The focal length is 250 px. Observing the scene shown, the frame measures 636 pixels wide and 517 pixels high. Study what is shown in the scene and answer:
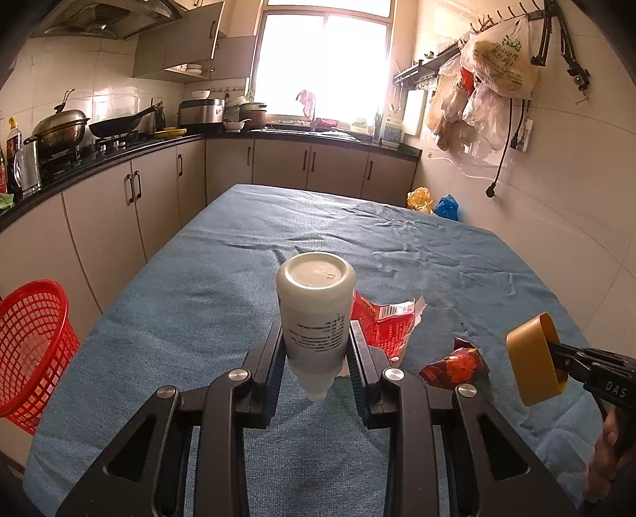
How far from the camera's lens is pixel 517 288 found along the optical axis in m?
0.319

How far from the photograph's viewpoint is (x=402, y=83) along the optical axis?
1.403 m

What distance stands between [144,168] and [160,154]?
0.473ft

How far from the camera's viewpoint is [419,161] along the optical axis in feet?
4.581

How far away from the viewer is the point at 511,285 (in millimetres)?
328

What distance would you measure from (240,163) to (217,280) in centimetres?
146.6

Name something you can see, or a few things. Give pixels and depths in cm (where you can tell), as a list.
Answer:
- dark wrapper (453, 364): 15.4 cm
- white bottle (314, 314): 8.2 cm
- blue tablecloth (398, 247): 37.1 cm
- red basket (32, 350)
- red wrapper (382, 322): 21.0 cm

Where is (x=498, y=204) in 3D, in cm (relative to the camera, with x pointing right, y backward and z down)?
(64.4, -66.7, -21.0)

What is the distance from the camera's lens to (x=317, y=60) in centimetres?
153.8

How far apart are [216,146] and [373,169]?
105.7cm

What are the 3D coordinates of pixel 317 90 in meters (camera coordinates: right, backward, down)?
(0.008, -1.683, -1.465)

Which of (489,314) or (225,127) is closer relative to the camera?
(489,314)

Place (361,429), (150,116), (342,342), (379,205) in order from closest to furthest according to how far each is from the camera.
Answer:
(342,342)
(361,429)
(379,205)
(150,116)

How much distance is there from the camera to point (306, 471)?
0.346ft

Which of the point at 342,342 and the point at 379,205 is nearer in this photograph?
the point at 342,342

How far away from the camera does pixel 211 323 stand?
0.192 metres

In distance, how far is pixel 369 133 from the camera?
1.804 metres

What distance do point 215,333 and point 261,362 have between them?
0.399 feet
